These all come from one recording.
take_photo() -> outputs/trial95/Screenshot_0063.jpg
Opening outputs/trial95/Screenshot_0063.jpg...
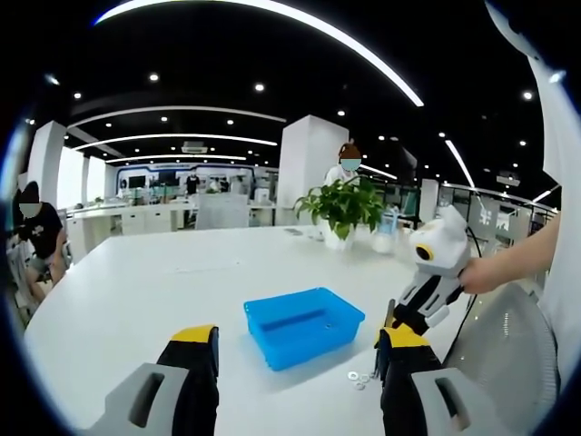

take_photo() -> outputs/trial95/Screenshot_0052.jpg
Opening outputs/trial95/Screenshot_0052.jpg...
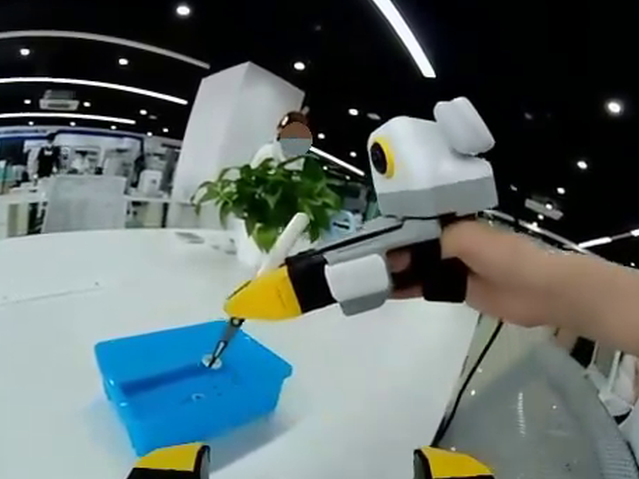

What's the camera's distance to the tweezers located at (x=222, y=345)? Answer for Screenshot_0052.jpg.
I'd estimate 17.9 centimetres.

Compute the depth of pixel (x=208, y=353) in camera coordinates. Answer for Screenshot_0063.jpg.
I'd say 6.9 centimetres.

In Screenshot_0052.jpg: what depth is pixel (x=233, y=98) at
298.8 centimetres from the camera.

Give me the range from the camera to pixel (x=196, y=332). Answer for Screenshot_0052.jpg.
Depth: 30.4 centimetres.

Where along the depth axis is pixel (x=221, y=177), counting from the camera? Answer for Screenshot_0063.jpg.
I'd say 486.2 centimetres.

